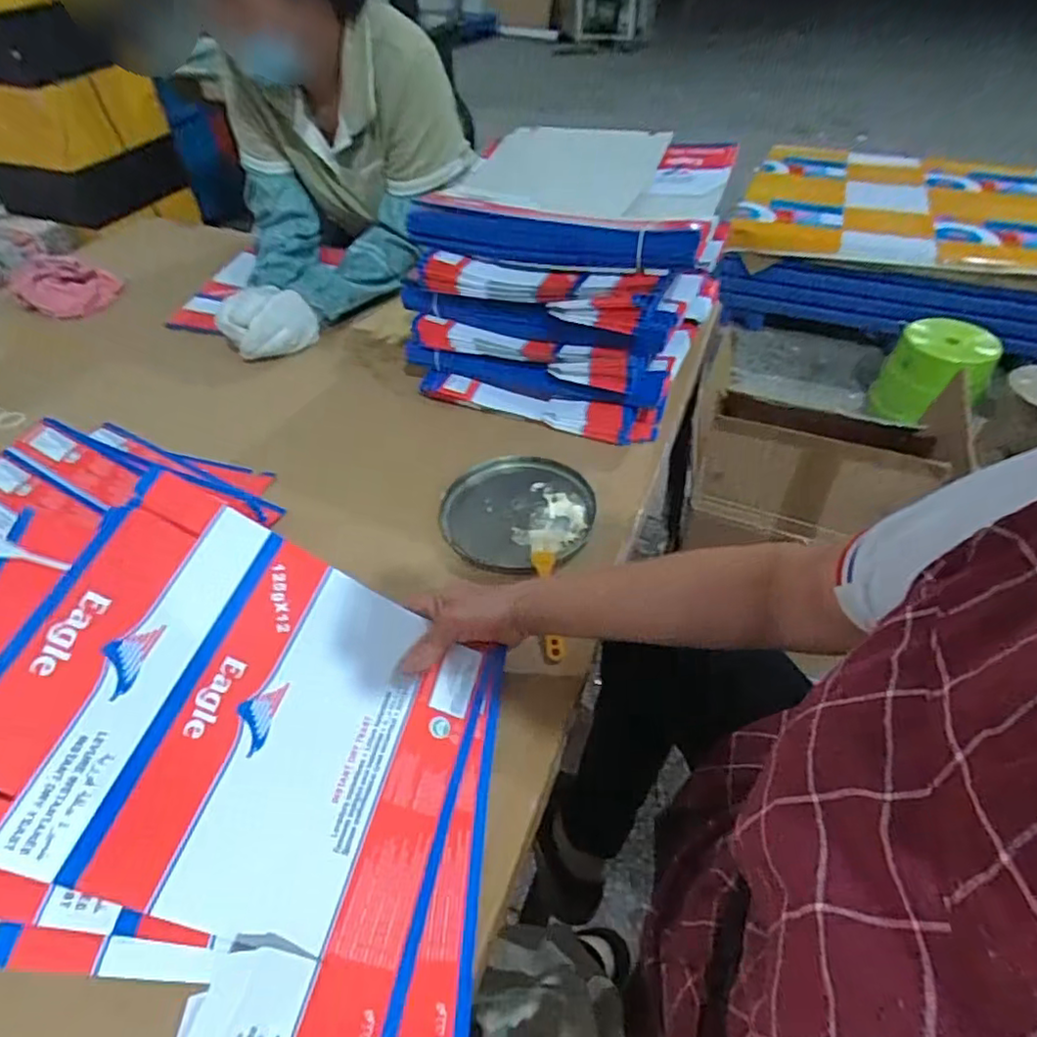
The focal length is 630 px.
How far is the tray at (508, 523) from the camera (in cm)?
68.9
